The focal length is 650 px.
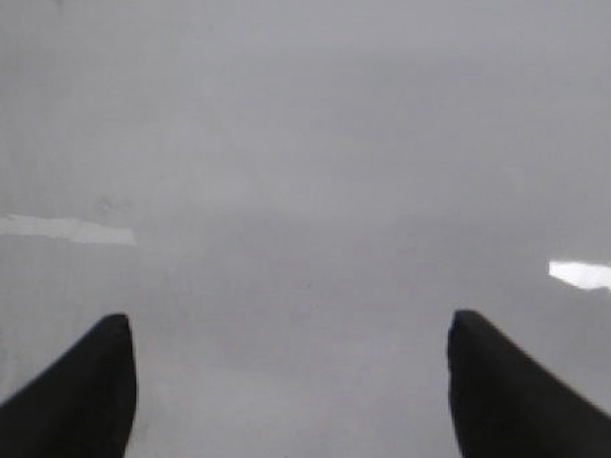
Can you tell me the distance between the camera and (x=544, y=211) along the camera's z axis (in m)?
0.206

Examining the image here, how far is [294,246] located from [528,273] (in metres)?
0.076

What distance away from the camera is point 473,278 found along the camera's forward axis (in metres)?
0.213

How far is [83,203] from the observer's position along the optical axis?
247 mm

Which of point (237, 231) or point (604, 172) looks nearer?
point (604, 172)

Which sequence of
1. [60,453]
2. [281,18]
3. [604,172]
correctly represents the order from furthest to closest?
[281,18] > [604,172] > [60,453]

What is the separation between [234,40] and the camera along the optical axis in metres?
0.228

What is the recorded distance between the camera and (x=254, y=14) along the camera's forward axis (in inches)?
8.87

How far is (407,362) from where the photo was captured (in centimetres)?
22.0

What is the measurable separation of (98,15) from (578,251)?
187 millimetres

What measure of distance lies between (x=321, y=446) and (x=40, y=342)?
0.376 ft

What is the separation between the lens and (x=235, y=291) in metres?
0.234

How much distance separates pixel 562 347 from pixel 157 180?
0.147 meters

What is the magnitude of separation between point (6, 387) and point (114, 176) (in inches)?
3.73

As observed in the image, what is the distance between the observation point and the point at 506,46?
20.5cm

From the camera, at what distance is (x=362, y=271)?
0.727 ft

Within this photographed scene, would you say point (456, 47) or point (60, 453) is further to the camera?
point (456, 47)

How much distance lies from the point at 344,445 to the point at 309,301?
49mm

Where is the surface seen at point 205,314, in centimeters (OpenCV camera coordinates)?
(-3.6, 3.1, 23.8)

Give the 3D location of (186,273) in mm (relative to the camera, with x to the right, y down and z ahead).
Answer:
(-43, 16, 238)

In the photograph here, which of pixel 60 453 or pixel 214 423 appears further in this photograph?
pixel 214 423

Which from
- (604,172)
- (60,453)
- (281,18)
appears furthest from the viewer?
(281,18)

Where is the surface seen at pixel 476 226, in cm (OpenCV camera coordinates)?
(5.5, -0.1, 21.1)
